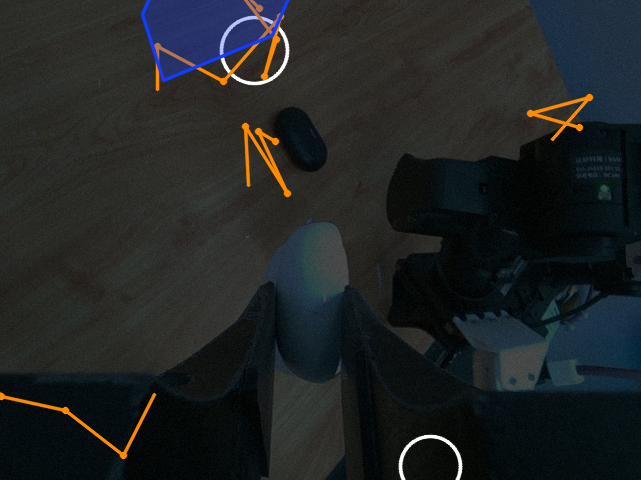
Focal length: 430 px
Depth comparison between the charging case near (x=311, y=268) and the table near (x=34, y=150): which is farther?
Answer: The table
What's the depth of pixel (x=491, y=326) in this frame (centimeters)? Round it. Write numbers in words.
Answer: Thirty-five centimetres
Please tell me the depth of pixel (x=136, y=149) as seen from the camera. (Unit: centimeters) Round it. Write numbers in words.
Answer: Thirty-five centimetres
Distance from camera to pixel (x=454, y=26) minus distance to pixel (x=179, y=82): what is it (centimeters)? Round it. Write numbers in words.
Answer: Twenty-two centimetres
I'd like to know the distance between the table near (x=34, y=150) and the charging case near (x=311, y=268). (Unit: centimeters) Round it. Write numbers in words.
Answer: Twenty-nine centimetres
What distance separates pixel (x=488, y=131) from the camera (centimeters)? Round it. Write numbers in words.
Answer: Sixty-two centimetres
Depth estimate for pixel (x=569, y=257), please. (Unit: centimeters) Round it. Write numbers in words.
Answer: Twenty-eight centimetres
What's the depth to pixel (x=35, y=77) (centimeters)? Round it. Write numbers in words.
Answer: Thirty-two centimetres
